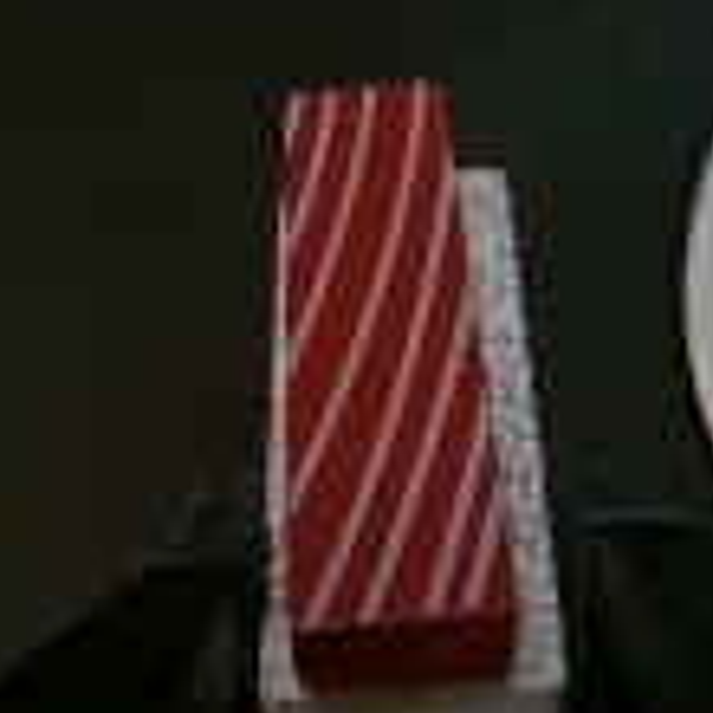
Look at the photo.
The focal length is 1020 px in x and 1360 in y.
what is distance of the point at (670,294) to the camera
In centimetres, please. Maybe 24.0 centimetres.
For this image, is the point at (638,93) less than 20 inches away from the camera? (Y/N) Y
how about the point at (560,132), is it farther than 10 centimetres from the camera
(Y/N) Y
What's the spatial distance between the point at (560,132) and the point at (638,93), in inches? Estimated: 0.8 inches.
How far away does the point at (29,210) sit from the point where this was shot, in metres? About 0.294 metres from the camera.
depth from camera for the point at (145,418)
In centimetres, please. Maybe 28.2 centimetres.
